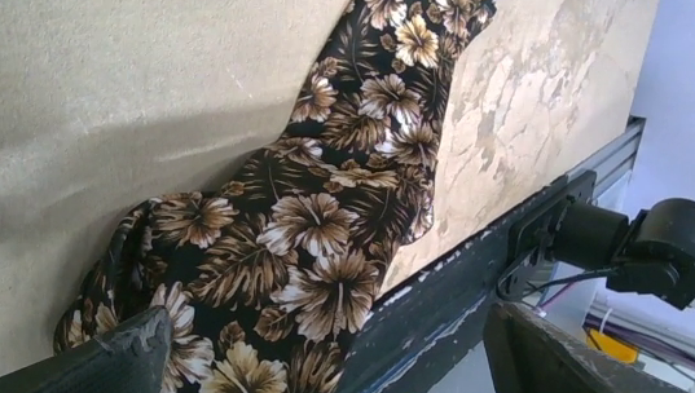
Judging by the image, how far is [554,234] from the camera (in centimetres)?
51.9

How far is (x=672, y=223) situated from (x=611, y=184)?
0.252 meters

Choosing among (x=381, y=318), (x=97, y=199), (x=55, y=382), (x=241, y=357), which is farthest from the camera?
(x=381, y=318)

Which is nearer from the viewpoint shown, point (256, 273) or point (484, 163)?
point (256, 273)

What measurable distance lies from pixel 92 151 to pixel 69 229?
2.6 cm

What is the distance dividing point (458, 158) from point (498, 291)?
16.6cm

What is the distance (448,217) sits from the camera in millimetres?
382

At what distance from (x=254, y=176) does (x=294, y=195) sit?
0.016m

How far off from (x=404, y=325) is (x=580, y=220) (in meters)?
0.241

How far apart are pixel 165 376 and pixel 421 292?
246mm

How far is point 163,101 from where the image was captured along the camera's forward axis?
189 mm

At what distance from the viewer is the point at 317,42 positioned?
9.30 inches

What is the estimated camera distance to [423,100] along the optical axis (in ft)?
0.831

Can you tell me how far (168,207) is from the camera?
17.4cm

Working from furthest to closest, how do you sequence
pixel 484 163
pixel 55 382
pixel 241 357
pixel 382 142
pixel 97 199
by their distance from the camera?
1. pixel 484 163
2. pixel 382 142
3. pixel 97 199
4. pixel 241 357
5. pixel 55 382

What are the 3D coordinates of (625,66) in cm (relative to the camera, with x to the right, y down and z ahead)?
(31.3, -14.6, 61.7)

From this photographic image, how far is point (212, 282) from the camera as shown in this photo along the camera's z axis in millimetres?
158

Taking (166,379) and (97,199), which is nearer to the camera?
(166,379)

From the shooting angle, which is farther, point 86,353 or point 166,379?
point 166,379

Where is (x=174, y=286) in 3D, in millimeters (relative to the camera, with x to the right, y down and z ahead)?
(-49, 26, 159)

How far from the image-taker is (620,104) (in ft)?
2.122

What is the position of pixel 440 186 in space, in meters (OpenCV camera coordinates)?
(0.061, -0.006, 0.361)

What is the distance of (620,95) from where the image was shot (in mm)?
634
